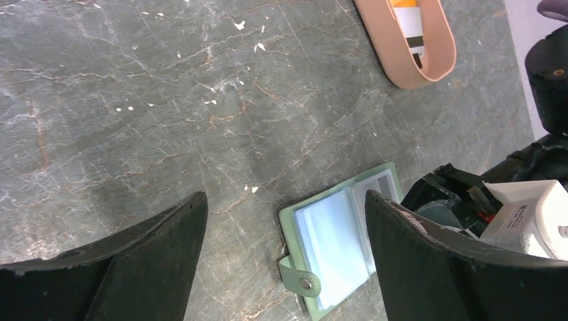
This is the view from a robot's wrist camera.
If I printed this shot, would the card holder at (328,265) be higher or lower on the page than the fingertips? In the shot, the card holder at (328,265) appears lower than the fingertips.
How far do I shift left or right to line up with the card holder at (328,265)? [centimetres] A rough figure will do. Maybe 4 cm to the right.
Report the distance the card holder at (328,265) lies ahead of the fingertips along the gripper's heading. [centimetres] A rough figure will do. Approx. 1 cm.
